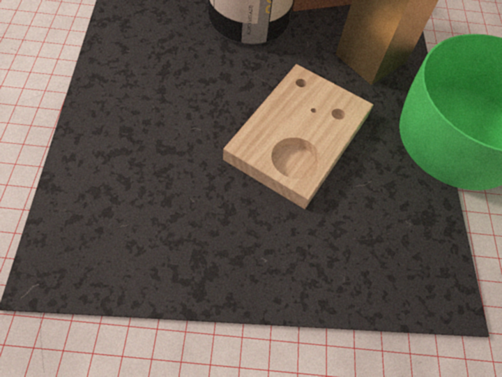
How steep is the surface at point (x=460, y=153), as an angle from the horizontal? 88 degrees
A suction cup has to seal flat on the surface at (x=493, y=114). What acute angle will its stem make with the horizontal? 90 degrees
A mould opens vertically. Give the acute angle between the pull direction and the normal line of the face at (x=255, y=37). 90 degrees
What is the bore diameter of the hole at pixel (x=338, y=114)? 1 centimetre
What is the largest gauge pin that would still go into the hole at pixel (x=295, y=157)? 3 centimetres
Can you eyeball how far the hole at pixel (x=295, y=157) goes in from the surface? 1 centimetre
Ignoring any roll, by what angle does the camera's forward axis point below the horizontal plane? 61 degrees
